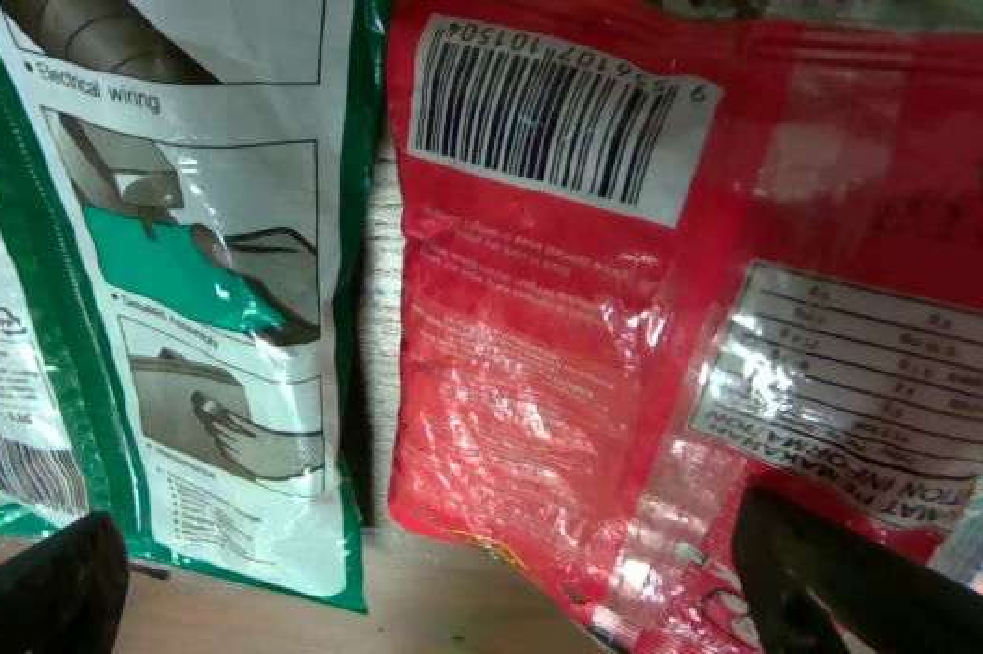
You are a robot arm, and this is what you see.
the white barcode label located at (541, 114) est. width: 20 mm
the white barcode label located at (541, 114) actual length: 41 mm
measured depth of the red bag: 79 mm
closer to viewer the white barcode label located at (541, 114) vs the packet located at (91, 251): the white barcode label
